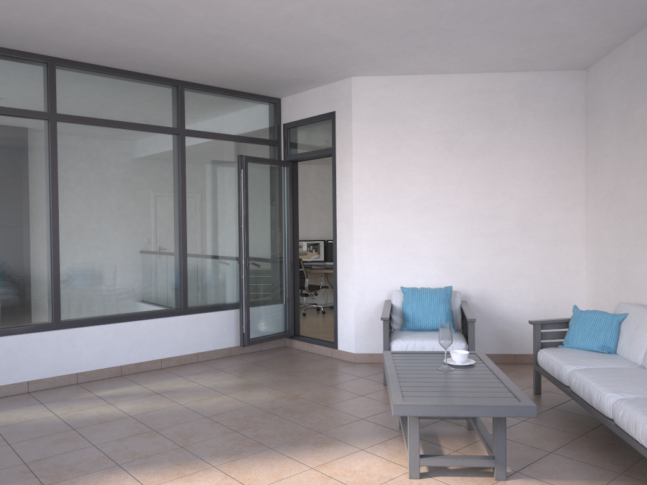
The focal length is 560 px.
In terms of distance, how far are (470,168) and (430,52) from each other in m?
1.26

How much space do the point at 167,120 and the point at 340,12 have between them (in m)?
2.40

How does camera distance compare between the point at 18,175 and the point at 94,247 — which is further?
the point at 94,247

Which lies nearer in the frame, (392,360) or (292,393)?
(392,360)

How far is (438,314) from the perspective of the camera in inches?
202

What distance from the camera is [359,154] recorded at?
566 centimetres

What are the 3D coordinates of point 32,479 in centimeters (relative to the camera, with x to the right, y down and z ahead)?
(-160, 130, 307)

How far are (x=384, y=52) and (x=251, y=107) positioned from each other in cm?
196

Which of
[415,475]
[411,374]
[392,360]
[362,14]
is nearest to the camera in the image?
[415,475]

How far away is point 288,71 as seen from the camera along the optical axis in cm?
544

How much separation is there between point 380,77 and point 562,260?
8.42 feet

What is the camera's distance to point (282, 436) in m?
3.68

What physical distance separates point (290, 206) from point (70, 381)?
9.42 ft

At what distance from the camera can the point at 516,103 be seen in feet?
18.2

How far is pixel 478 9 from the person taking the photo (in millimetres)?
3960

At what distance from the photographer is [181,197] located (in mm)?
5720

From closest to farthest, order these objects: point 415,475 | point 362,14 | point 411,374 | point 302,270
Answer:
point 415,475, point 411,374, point 362,14, point 302,270

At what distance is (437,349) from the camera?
15.7ft

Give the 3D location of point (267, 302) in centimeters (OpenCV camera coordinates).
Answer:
(-62, 67, 618)

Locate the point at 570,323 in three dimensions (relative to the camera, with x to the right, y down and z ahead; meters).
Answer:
(1.96, 0.64, 4.45)

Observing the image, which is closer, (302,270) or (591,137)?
(591,137)

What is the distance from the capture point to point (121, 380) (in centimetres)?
513

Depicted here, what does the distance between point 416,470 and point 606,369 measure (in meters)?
1.57
